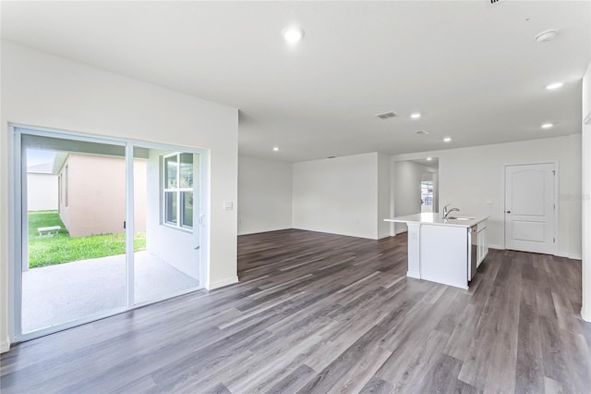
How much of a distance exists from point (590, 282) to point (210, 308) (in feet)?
13.7

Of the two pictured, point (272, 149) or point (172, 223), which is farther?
point (272, 149)

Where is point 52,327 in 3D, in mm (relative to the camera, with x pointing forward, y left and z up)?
(2463, 2426, -1303)

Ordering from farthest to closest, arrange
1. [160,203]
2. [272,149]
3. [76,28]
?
[272,149] → [160,203] → [76,28]

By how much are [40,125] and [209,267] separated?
2.39 m

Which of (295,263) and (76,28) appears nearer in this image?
(76,28)

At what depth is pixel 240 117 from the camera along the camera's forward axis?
4273mm

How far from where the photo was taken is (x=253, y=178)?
8.78m

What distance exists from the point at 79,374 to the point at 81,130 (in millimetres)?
2209

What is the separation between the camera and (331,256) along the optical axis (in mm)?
5488

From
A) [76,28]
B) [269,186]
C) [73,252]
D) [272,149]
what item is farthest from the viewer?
[269,186]

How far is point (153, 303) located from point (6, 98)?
8.24 ft

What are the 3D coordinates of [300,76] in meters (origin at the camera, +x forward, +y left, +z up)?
(2.78, -0.06, 1.36)

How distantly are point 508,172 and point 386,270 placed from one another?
437cm

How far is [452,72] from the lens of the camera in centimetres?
267

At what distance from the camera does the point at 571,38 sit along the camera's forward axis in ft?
6.89

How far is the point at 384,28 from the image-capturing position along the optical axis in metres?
1.97

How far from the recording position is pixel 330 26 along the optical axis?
196 cm

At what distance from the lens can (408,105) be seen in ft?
12.0

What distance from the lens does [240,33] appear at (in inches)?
81.2

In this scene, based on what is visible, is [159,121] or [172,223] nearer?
[159,121]

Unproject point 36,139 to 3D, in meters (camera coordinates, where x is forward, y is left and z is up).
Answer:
(2.43, 2.55, 0.57)

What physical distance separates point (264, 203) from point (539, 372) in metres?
7.91
